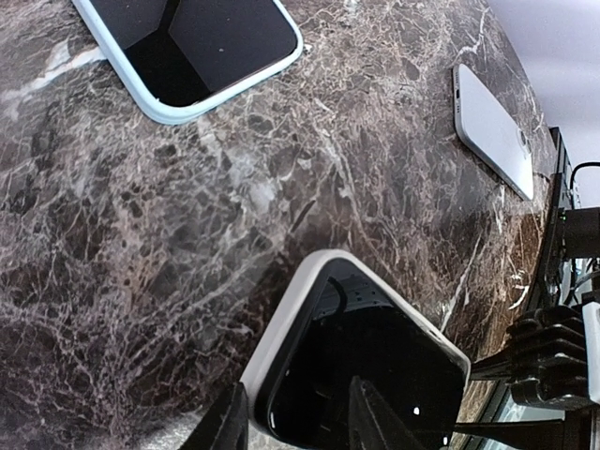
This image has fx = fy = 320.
Quick one: depth of point (x=96, y=347)?
Options: 8.7 centimeters | 15.0 centimeters
8.7 centimeters
Distance, point (x=345, y=242) to point (x=141, y=433)?
Options: 5.2 centimeters | 11.4 centimeters
11.4 centimeters
In terms of distance from the camera, does point (x=345, y=242) exceed point (x=404, y=61)?
Options: Yes | No
No
From this vantage point, how far off is point (x=486, y=395)?
Options: 217.2 centimeters | 45.6 centimeters | 20.9 centimeters | 99.5 centimeters
20.9 centimeters
Let me know the depth of point (x=224, y=418).
Options: 10.7 centimeters | 7.0 centimeters
7.0 centimeters
Let me know the depth of point (x=375, y=201).
Options: 28.8 centimeters | 15.1 centimeters
15.1 centimeters
How far from point (x=404, y=61) is point (x=96, y=347)?
Options: 21.5 centimeters | 11.7 centimeters | 6.3 centimeters
21.5 centimeters
